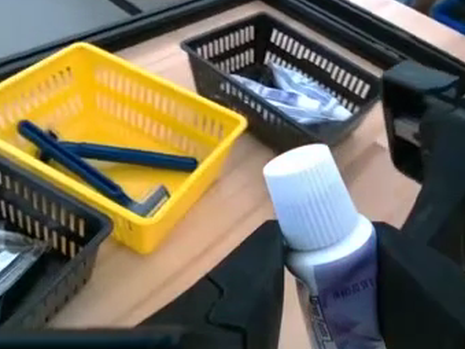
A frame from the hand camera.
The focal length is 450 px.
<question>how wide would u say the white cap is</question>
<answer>about 16 mm</answer>
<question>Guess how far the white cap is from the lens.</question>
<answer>about 90 mm</answer>
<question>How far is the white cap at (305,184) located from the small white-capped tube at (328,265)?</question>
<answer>about 17 mm</answer>
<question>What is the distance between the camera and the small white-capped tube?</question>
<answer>about 90 mm</answer>
